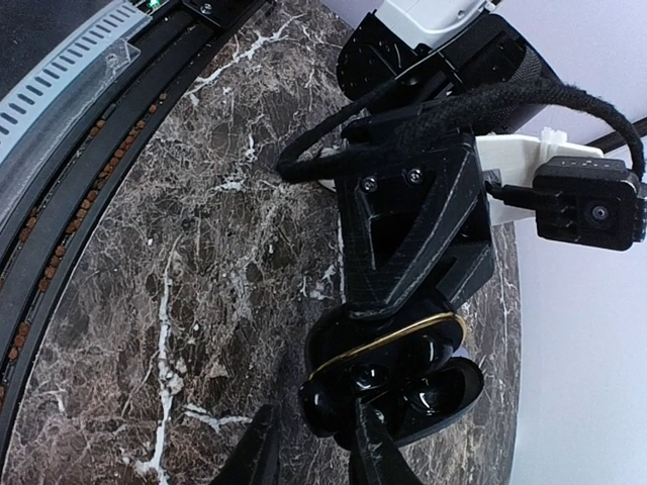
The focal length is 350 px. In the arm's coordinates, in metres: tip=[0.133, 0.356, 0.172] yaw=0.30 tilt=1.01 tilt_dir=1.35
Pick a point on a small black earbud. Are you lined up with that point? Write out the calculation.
Small black earbud: at (321, 402)
Where the gripper would land if lowered vertically: (312, 418)
Gap right in the picture: about 0.003 m
Gap up in the picture: about 0.004 m
Picture right, in the arm's axes = (cos(yaw), sin(yaw)) = (cos(0.30), sin(0.30)) = (0.955, 0.296)
Picture up, in the arm's axes = (-sin(yaw), cos(yaw)) = (-0.296, 0.955)
Move = gap right * picture right + gap up * picture up = 0.003 * (0.955, 0.296) + 0.004 * (-0.296, 0.955) = (0.002, 0.005) m
New position = tip + move = (0.133, 0.356) + (0.002, 0.005) = (0.135, 0.361) m
Distance to move = sqrt(0.002^2 + 0.005^2) = 0.005 m
Lined up (within 0.02 m)? 0.005 < 0.02, so yes
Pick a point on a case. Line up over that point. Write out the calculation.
Case: at (404, 349)
Where the gripper would land if lowered vertically: (312, 418)
Gap right in the picture: about 0.020 m
Gap up in the picture: about 0.020 m
Picture right, in the arm's axes = (cos(yaw), sin(yaw)) = (cos(0.30), sin(0.30)) = (0.955, 0.296)
Picture up, in the arm's axes = (-sin(yaw), cos(yaw)) = (-0.296, 0.955)
Move = gap right * picture right + gap up * picture up = 0.020 * (0.955, 0.296) + 0.020 * (-0.296, 0.955) = (0.013, 0.025) m
New position = tip + move = (0.133, 0.356) + (0.013, 0.025) = (0.146, 0.381) m
Distance to move = sqrt(0.013^2 + 0.025^2) = 0.028 m
Lined up already (within 0.02 m)? 0.028 >= 0.02, so no
